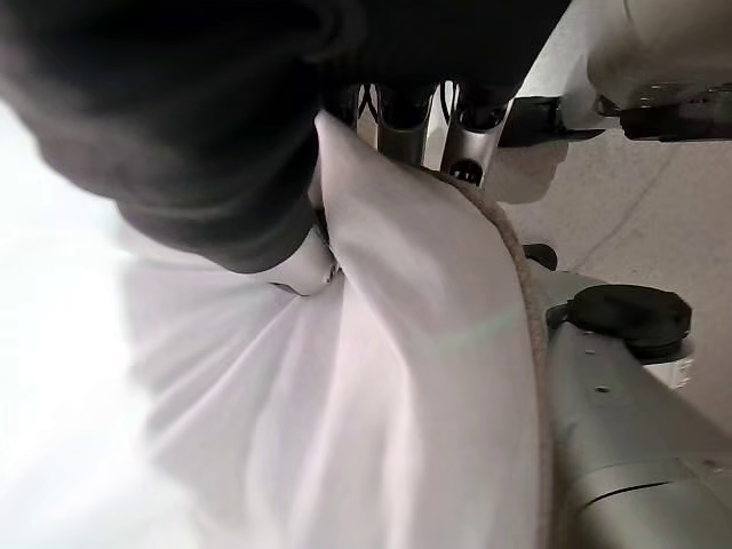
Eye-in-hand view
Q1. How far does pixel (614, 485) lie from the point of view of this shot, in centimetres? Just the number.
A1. 15.5

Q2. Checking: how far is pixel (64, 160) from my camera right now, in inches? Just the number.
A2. 2.6

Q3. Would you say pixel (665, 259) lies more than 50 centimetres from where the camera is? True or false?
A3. True

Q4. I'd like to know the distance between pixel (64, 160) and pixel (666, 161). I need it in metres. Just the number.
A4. 0.912

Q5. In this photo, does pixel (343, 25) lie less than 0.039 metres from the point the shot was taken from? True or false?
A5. False

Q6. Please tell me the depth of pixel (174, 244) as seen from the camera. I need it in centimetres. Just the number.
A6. 8.8

